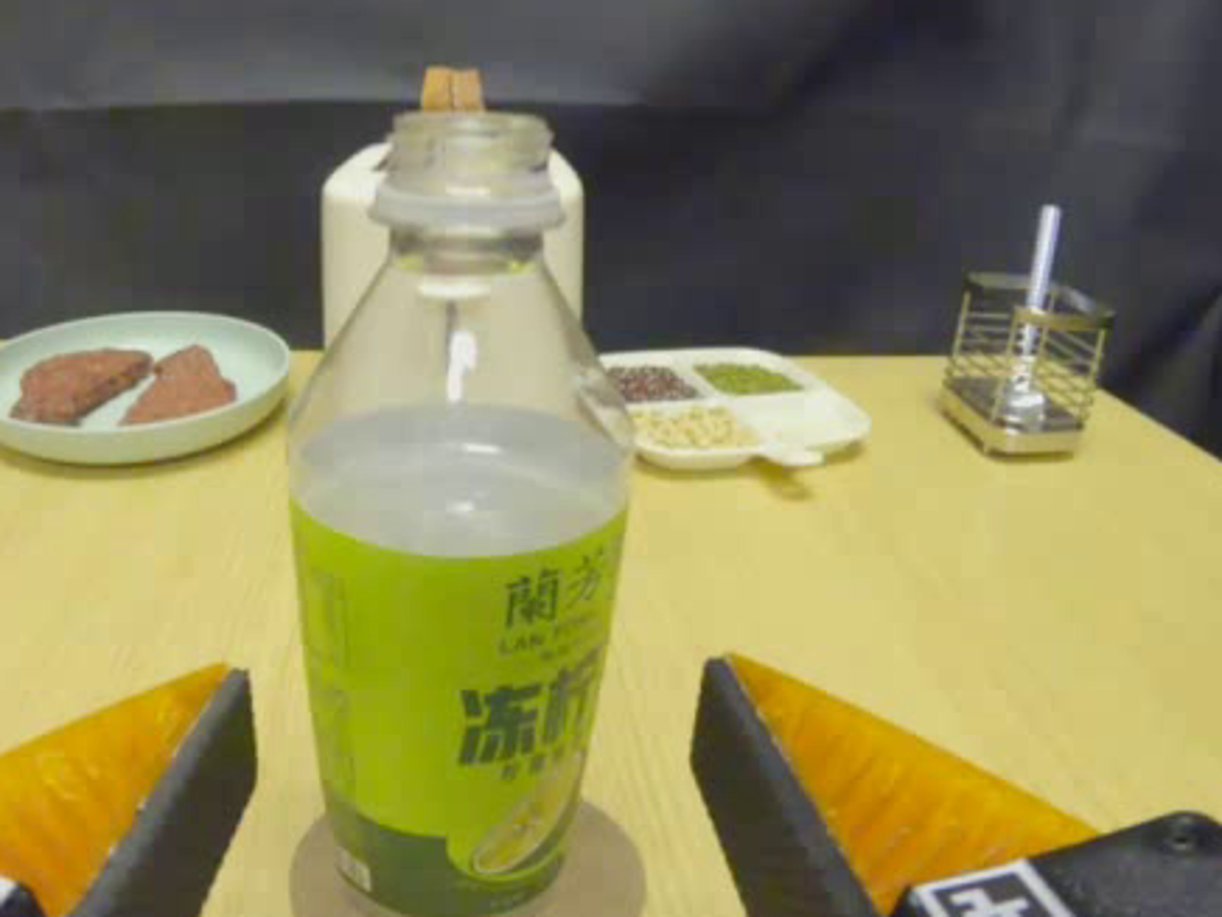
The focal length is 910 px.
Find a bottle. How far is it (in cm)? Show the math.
Location: (461, 424)
Opposite edges: (295, 525), (623, 525)
Apparent span = 623 - 295 = 328 px
True span: about 5.3 cm
Depth = focal length * true span / apparent span = 910 * 5.3 / 328 = 14.7 cm
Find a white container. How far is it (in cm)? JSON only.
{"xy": [348, 242], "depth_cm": 37.7}
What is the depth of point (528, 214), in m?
0.14
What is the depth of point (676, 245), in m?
0.72
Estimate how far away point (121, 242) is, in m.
0.66
